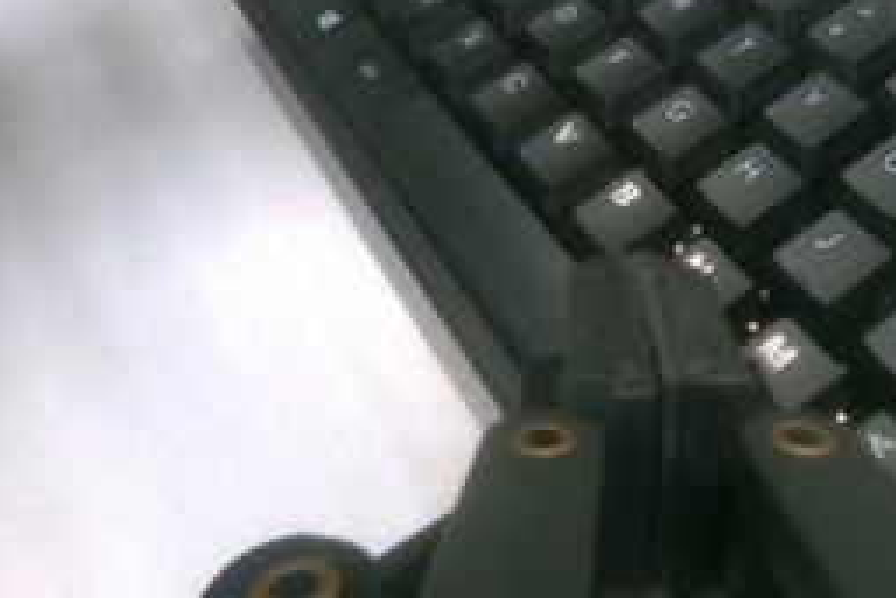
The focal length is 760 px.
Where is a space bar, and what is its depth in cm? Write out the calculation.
Location: (509, 264)
Edge pixels: (434, 249), (514, 192)
Span in pixels = sqrt((514 - 434)**2 + (249 - 192)**2) = 98 px
Actual span ~ 1.8 cm
Depth = focal length * actual span / span in pixels = 760 * 1.8 / 98 = 14.0 cm
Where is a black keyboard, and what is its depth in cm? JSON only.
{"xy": [631, 47], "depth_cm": 15.0}
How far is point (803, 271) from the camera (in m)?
0.117
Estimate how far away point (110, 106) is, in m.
0.203
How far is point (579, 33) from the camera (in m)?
0.155
